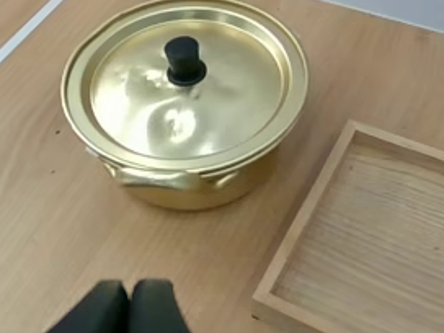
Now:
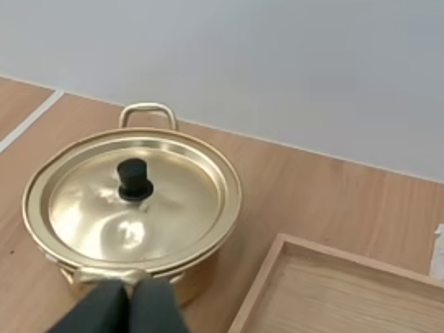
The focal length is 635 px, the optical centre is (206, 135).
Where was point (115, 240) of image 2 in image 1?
[162, 132]
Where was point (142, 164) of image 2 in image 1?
[193, 43]
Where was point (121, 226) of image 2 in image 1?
[169, 115]
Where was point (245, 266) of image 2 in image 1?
[309, 155]
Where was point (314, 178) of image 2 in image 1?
[394, 52]
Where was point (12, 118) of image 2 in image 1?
out of view
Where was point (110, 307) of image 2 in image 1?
on the gripper
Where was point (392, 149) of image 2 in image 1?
out of view
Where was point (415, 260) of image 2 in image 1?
out of view
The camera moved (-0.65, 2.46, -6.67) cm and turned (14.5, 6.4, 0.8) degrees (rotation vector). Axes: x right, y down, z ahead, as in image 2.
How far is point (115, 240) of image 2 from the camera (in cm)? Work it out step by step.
Same point in image 1: (162, 132)
Lens distortion: small
With the camera's turn undone = (162, 132) rotated by (-14.5, -6.4, -0.8) degrees = (88, 299)
Parallax in y = 299 - 240 = 59 px
Pixels from centre = 299 - 135 = 164 px
Depth = (focal length * move down - pixels from centre * move ahead) / parallax = (635 * 2.46 - 164 * (-6.67)) / 59 = (1562.1 - (-1093.88)) / 59 = 2655.98 / 59 = 45.0 cm
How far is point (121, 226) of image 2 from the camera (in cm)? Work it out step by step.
Same point in image 1: (169, 115)
Lens distortion: small
With the camera's turn undone = (169, 115) rotated by (-14.5, -6.4, -0.8) degrees = (96, 280)
Parallax in y = 280 - 226 = 54 px
Pixels from centre = 280 - 135 = 145 px
Depth = (focal length * move down - pixels from centre * move ahead) / parallax = (635 * 2.46 - 145 * (-6.67)) / 54 = (1562.1 - (-967.15)) / 54 = 2529.25 / 54 = 46.8 cm
